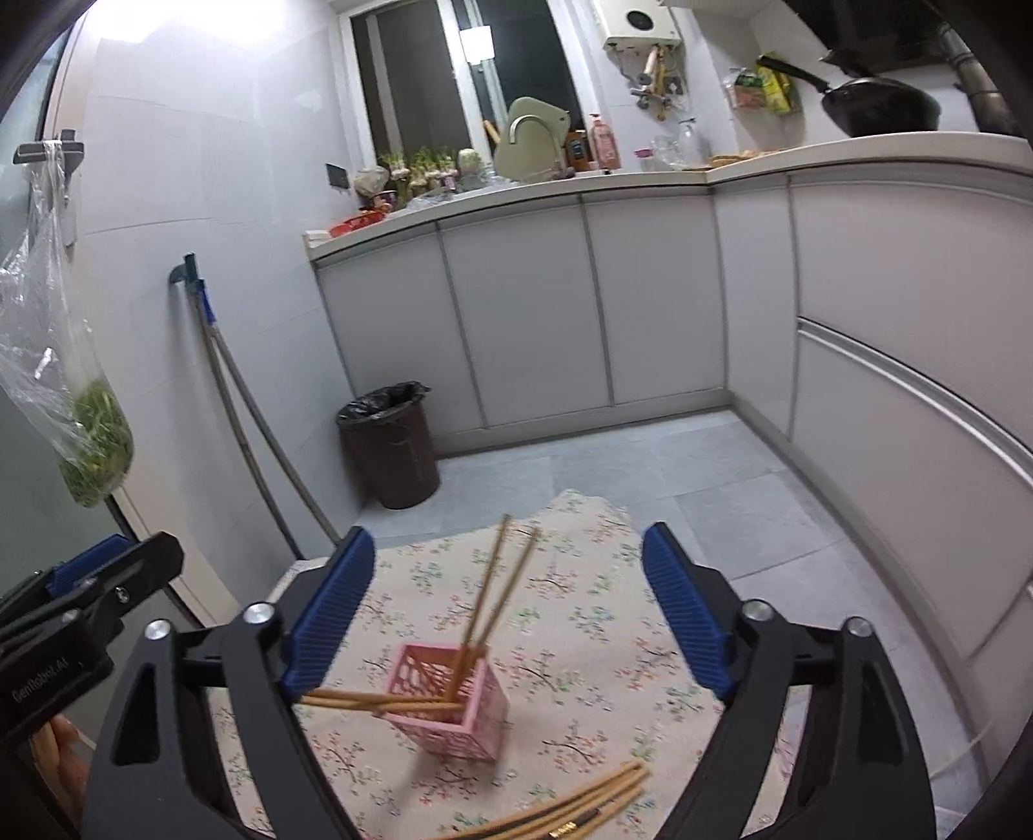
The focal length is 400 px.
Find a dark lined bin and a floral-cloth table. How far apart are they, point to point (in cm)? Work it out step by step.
Dark lined bin: at (391, 443), depth ~ 101.6 cm
Floral-cloth table: at (580, 647), depth ~ 34.2 cm
Difference in the image plane ~ 41.8 cm
Depth difference = 101.6 - 34.2 = 67.4 cm
Distance = sqrt(difference in the image plane**2 + depth difference**2) = sqrt(41.8**2 + 67.4**2) = 79.3 cm
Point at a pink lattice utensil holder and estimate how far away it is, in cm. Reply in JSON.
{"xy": [487, 713], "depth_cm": 24.9}
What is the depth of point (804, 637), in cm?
6.2
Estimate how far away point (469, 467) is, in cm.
124.6
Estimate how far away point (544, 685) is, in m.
0.32
